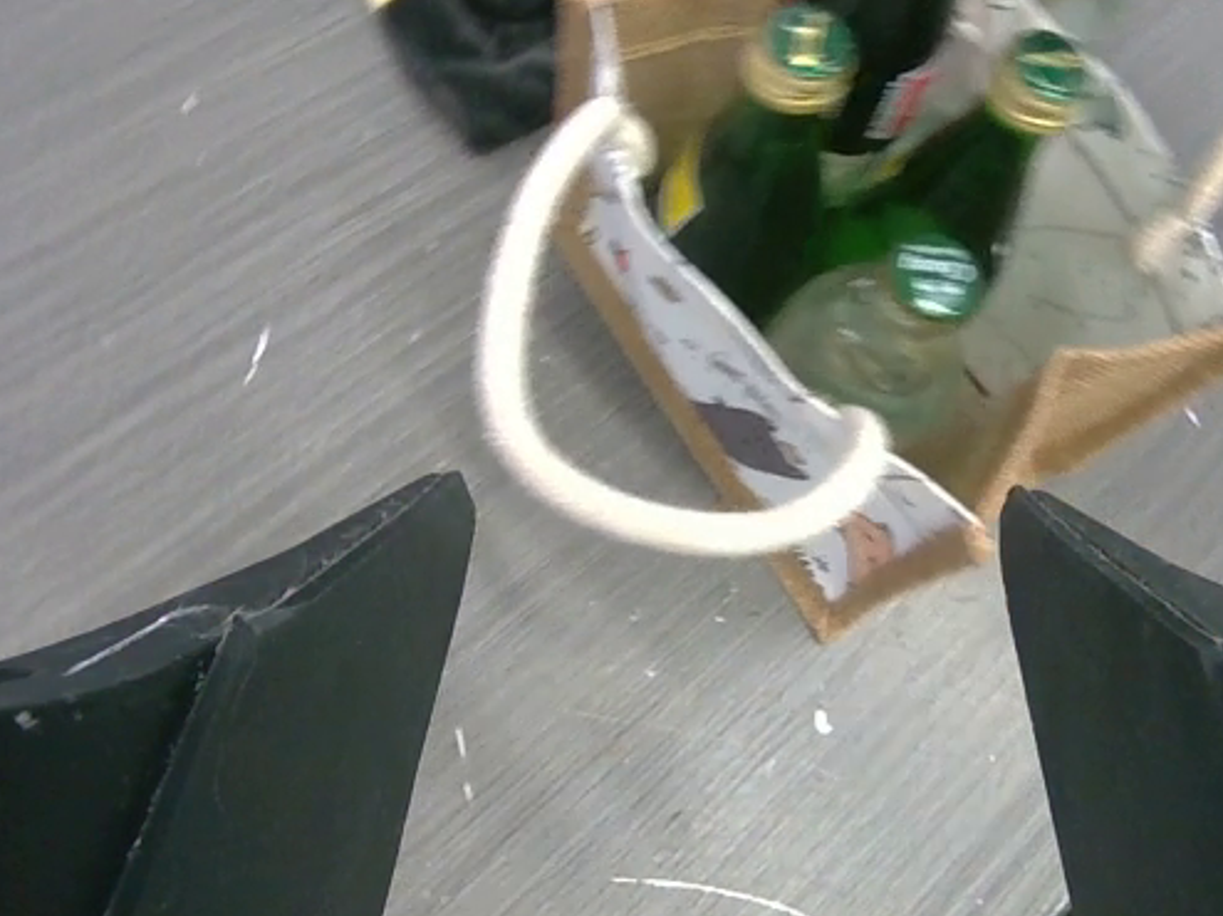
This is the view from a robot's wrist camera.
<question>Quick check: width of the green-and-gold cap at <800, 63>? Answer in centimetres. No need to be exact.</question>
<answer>3cm</answer>
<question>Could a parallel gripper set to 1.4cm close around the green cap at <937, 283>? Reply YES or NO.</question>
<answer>NO</answer>
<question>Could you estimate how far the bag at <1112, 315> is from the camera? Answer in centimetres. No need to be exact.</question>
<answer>35cm</answer>
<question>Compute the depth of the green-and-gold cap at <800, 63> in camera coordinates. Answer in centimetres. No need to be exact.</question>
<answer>26cm</answer>
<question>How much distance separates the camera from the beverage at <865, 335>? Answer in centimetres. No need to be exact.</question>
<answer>29cm</answer>
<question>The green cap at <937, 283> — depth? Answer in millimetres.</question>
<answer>264mm</answer>
